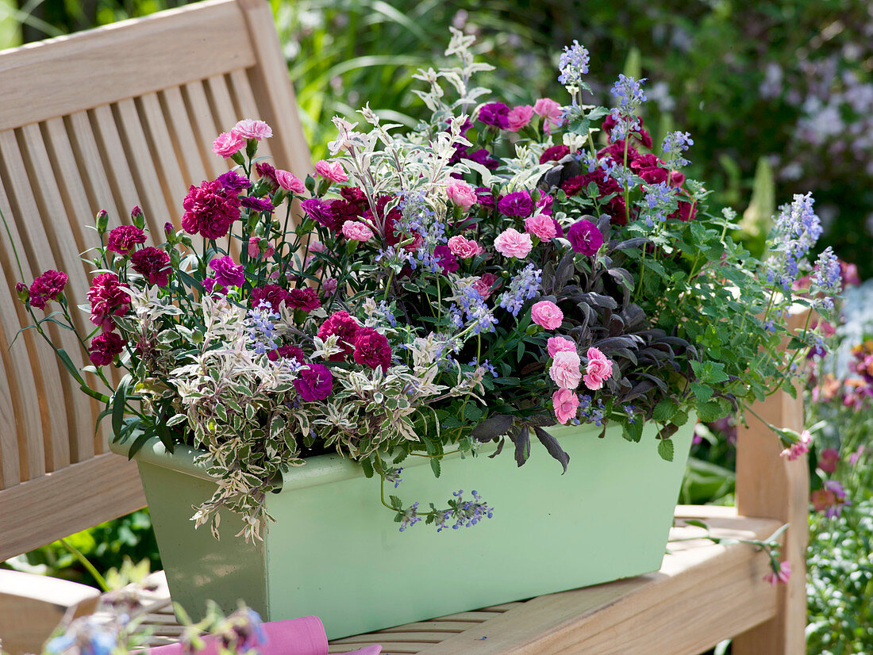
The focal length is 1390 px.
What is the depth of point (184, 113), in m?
1.39
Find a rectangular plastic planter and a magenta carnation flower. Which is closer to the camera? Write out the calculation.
Rectangular plastic planter: pixel (418, 560), depth ≈ 106.7 cm
Magenta carnation flower: pixel (209, 210), depth ≈ 95.0 cm
Comparison: 95.0 < 106.7
Answer: magenta carnation flower
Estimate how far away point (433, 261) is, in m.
1.00
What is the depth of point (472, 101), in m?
1.18
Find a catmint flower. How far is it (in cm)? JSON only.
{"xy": [794, 240], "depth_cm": 116.7}
